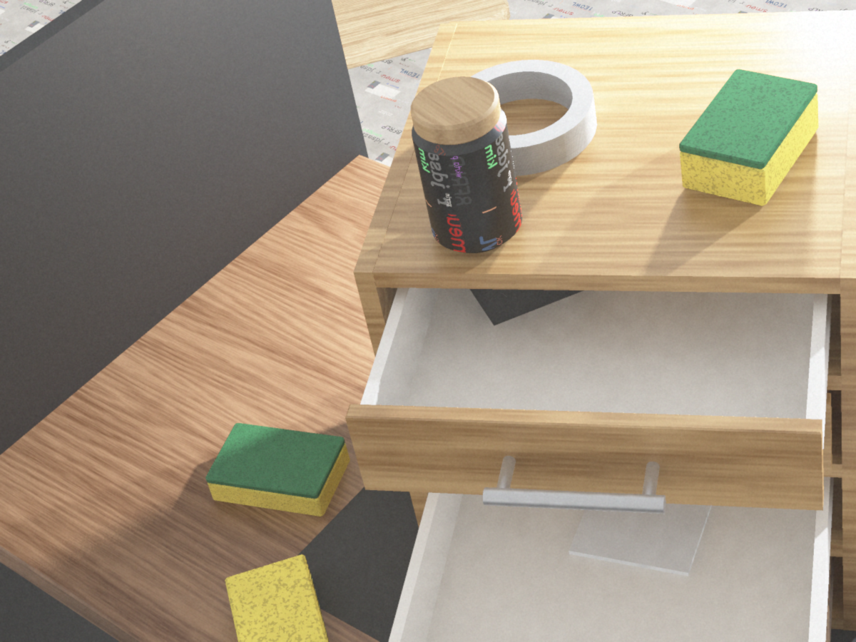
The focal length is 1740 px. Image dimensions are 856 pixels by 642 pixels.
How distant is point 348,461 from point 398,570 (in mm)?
132

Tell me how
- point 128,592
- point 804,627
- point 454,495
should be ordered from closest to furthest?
point 804,627
point 454,495
point 128,592

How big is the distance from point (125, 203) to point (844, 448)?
0.735 meters

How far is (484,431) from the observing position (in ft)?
3.446

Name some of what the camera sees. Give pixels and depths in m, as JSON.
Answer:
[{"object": "jar", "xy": [466, 164], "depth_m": 1.082}]

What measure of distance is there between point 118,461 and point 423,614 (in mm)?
444

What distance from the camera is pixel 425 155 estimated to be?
1.088 m

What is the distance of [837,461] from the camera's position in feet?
3.862

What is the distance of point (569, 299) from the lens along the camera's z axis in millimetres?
1212

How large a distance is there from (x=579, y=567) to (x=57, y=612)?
678 mm

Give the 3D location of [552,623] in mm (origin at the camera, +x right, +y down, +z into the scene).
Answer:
(87, 212, 1218)

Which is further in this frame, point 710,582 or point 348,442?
point 348,442

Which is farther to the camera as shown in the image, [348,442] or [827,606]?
[348,442]

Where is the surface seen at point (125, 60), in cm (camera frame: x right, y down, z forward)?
(-26.9, -23.1, 154.1)

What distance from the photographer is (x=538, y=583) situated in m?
1.246

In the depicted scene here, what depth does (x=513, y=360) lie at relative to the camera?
3.856 feet

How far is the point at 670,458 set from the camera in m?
1.033

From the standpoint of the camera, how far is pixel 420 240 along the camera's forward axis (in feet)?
3.795
